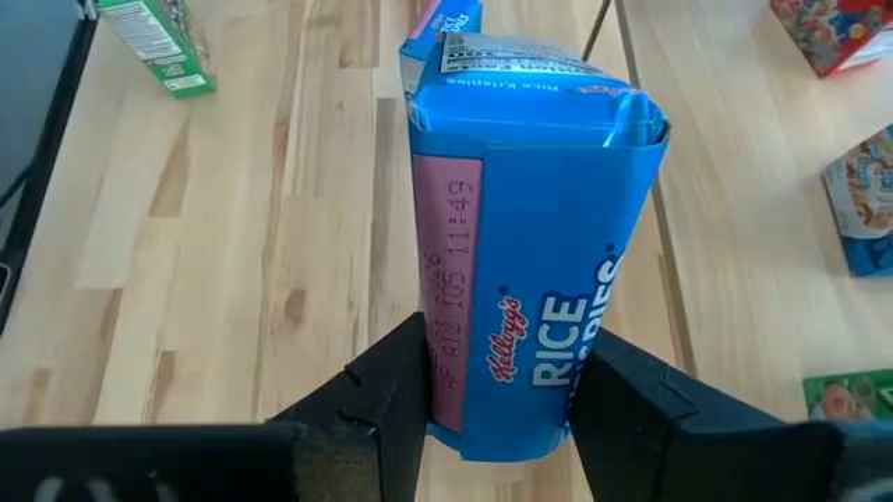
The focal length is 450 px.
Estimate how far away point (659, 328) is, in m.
0.40
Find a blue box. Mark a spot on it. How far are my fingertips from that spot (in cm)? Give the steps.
Where the fingertips would meet: pixel (500, 328), depth ≈ 10.9 cm
Blue box: pixel (537, 265), depth ≈ 7.4 cm
Ahead = object depth - fingertip depth = 7.4 - 10.9 = -3.5 cm
Right of the fingertips ≈ 0.3 cm
Down from the fingertips ≈ -1.6 cm
Distance = √(ahead² + right² + down²) = √((-3.5)² + 0.3² + (-1.6)²) = 3.9 cm
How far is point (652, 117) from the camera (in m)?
0.07
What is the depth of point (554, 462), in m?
0.36
